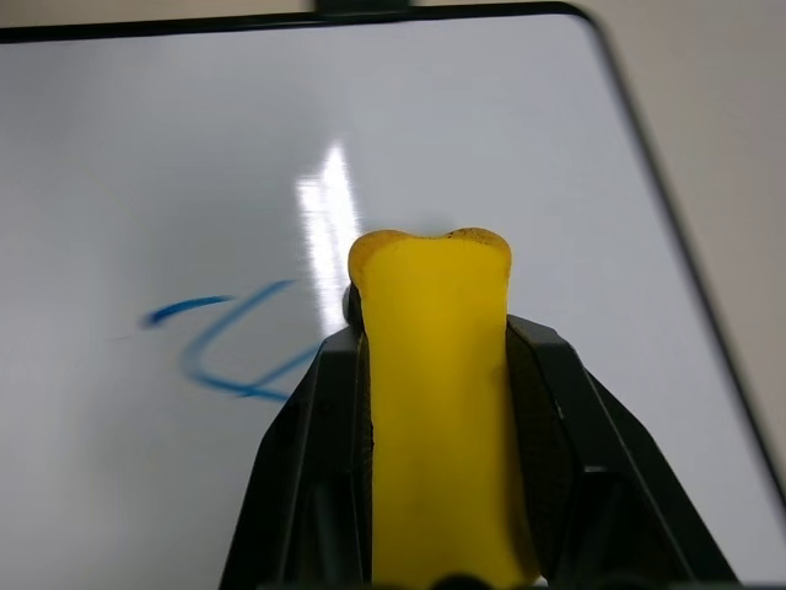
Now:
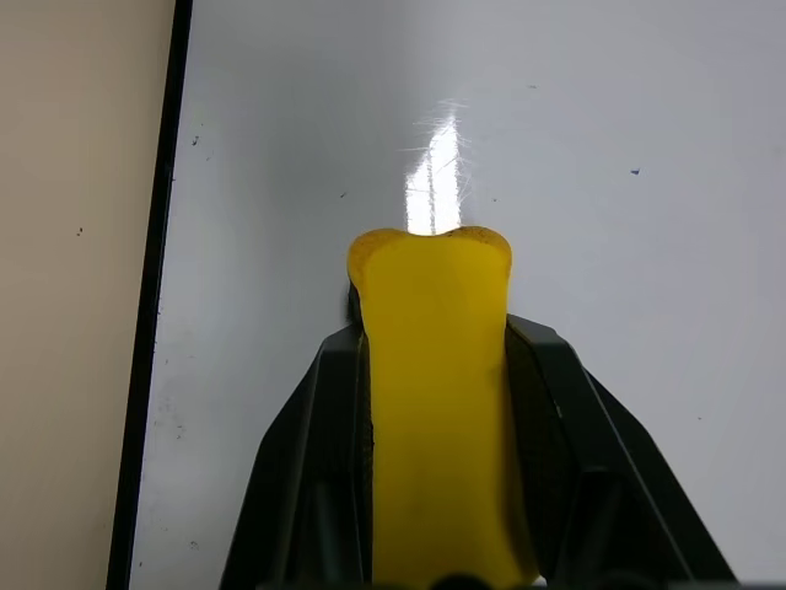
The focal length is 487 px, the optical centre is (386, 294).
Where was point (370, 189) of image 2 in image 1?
[164, 240]
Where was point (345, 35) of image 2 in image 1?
[122, 81]
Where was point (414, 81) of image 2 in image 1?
[203, 122]
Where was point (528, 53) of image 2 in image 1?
[320, 83]
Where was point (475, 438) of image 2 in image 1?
moved
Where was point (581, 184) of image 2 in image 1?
[387, 206]
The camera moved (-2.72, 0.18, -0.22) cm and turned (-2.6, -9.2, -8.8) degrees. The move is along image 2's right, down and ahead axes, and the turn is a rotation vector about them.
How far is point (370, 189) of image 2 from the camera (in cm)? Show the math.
Match in image 1: (164, 240)
Lens distortion: small
Corrected for the turn = (164, 240) rotated by (2.6, 9.2, 8.8) degrees = (263, 195)
Shift in x = 263 - 370 = -107 px
Pixels from centre = 263 - 386 = -123 px
Depth = (focal length * move right - pixels from centre * move ahead) / shift = (487 * (-2.72) - (-123) * (-0.22)) / (-107) = (-1324.64 - 27.06) / (-107) = -1351.7 / (-107) = 12.6 cm
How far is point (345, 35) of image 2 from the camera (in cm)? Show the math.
Match in image 1: (122, 81)
Lens distortion: small
Corrected for the turn = (122, 81) rotated by (2.6, 9.2, 8.8) degrees = (246, 38)
Shift in x = 246 - 345 = -99 px
Pixels from centre = 246 - 386 = -140 px
Depth = (focal length * move right - pixels from centre * move ahead) / shift = (487 * (-2.72) - (-140) * (-0.22)) / (-99) = (-1324.64 - 30.8) / (-99) = -1355.44 / (-99) = 13.7 cm
